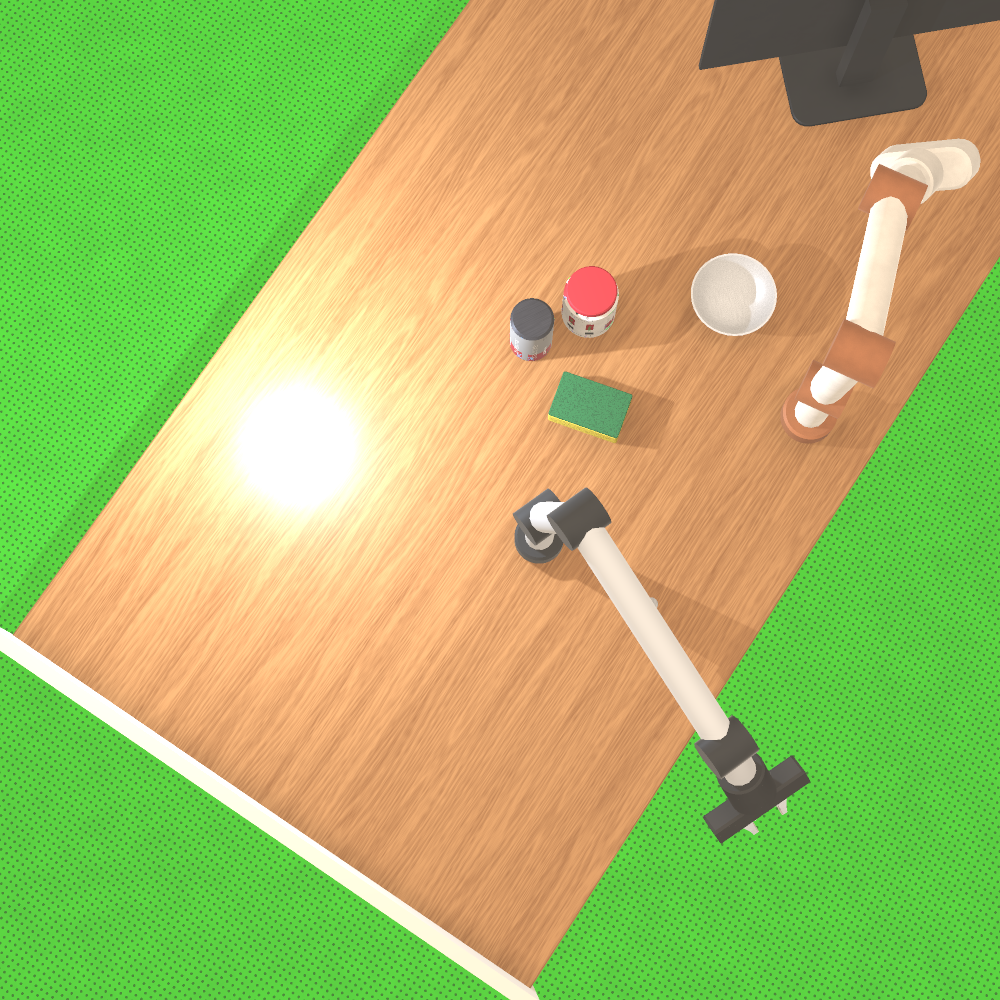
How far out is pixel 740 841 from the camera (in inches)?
148.87

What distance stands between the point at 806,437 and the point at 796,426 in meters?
0.023

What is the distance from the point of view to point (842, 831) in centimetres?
378.6

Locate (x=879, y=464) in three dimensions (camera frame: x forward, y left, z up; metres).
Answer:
(3.935, -0.773, 0.072)

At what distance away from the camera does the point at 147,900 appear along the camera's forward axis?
12.319ft

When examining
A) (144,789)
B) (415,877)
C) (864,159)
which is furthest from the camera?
(144,789)

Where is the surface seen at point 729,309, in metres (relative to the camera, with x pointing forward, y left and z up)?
(3.012, -0.358, 0.297)

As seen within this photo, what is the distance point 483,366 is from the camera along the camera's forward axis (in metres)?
2.997

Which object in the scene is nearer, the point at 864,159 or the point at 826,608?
the point at 864,159

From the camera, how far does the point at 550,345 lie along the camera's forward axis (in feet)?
9.765

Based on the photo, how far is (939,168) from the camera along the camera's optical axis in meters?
2.584

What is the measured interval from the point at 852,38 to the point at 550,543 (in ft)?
2.951

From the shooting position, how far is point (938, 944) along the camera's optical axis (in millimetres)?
3743

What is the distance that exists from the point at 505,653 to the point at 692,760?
1020 mm

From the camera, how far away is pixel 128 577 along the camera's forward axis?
2928mm

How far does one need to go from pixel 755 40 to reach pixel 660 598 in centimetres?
85.4

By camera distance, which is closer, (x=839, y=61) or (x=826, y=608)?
(x=839, y=61)
